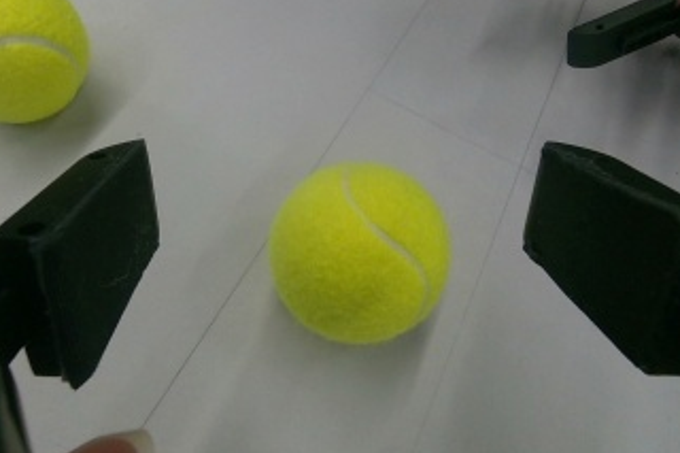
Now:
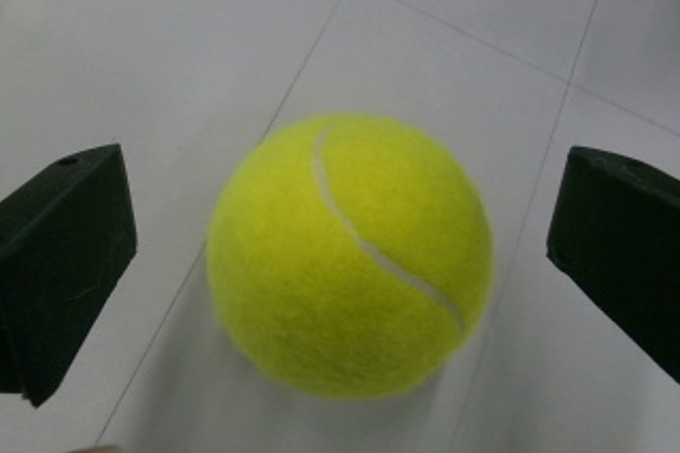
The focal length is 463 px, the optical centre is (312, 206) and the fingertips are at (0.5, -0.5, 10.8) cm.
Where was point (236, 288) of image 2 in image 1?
[291, 252]
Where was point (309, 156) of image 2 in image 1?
[340, 178]
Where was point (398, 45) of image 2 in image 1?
[398, 134]
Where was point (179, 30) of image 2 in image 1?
[248, 115]
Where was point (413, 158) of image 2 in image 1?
[401, 183]
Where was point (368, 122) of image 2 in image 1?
[375, 164]
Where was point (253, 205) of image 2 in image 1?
[305, 203]
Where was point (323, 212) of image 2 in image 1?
[347, 206]
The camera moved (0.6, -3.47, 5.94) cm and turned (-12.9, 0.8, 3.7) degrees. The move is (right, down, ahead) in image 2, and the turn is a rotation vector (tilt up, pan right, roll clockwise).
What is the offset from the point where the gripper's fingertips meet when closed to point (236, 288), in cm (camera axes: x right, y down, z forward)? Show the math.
Same point in image 1: (291, 252)
Lens distortion: small
With the camera's turn undone = (291, 252) rotated by (12.9, -0.8, -3.7) degrees = (284, 149)
Disparity in y = 149 − 288 = -139 px
Pixels from centre = 149 − 206 = -57 px
Depth = (focal length × move down − pixels from centre × move ahead) / disparity = (463 × (-3.47) − (-57) × 5.94) / (-139) = (-1606.61 − (-338.58)) / (-139) = -1268.03 / (-139) = 9.1 cm
Right of the camera = (x − centre x) × depth / focal length = (236 − 312) × 9.1 / 463 = -1.5 cm
Down from the camera = (y − centre y) × depth / focal length = (288 − 206) × 9.1 / 463 = 1.6 cm
Offset = (right, down, depth) − fingertips = (-1.5, 1.6, 9.1) − (0.5, -0.5, 10.8) = (-2.0, 2.1, -1.7) cm
Between the fingers? maybe
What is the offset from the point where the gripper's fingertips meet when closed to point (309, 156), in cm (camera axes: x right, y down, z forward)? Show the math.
Same point in image 1: (340, 178)
Lens distortion: small
With the camera's turn undone = (340, 178) rotated by (12.9, -0.8, -3.7) degrees = (329, 69)
Disparity in y = 69 − 156 = -87 px
Pixels from centre = 69 − 206 = -137 px
Depth = (focal length × move down − pixels from centre × move ahead) / disparity = (463 × (-3.47) − (-137) × 5.94) / (-87) = (-1606.61 − (-813.78)) / (-87) = -792.83 / (-87) = 9.1 cm
Right of the camera = (x − centre x) × depth / focal length = (309 − 312) × 9.1 / 463 = -0.1 cm
Down from the camera = (y − centre y) × depth / focal length = (156 − 206) × 9.1 / 463 = -1.0 cm
Offset = (right, down, depth) − fingertips = (-0.1, -1.0, 9.1) − (0.5, -0.5, 10.8) = (-0.6, -0.5, -1.7) cm
Between the fingers? yes
